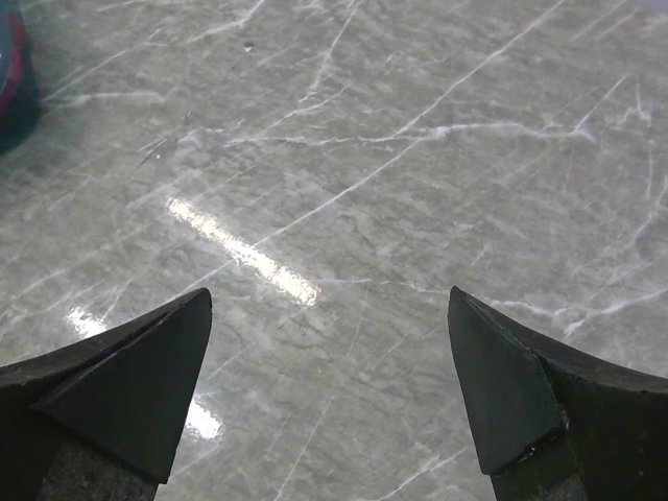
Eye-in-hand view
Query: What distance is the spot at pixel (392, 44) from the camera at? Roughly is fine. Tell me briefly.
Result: Along the camera's viewing axis, the spot at pixel (392, 44) is 45 centimetres out.
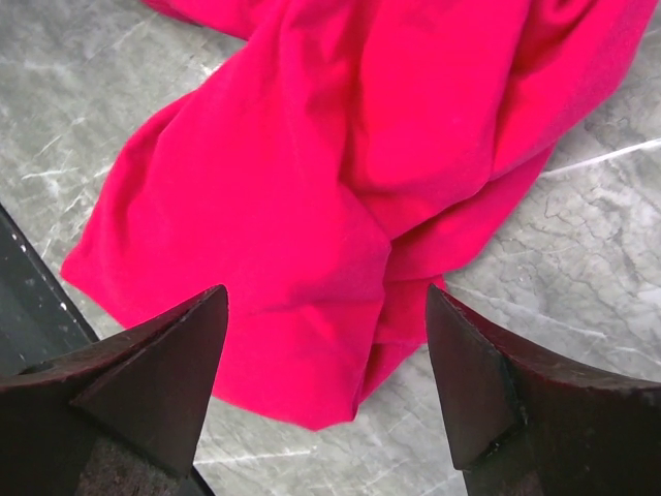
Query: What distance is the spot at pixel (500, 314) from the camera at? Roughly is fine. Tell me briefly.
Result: Along the camera's viewing axis, the spot at pixel (500, 314) is 21 centimetres out.
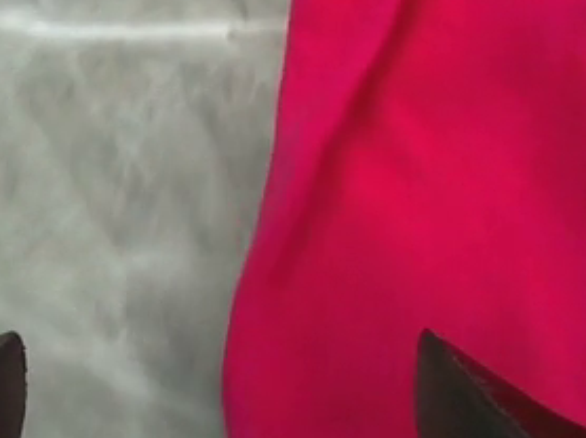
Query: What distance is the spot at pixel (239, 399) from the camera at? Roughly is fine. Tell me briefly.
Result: Along the camera's viewing axis, the spot at pixel (239, 399) is 19 centimetres out.
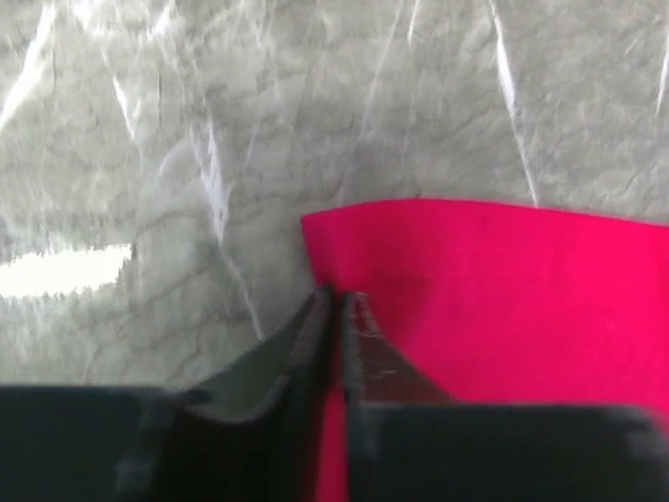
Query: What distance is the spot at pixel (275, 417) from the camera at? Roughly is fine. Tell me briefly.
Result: Along the camera's viewing axis, the spot at pixel (275, 417) is 7 centimetres out.
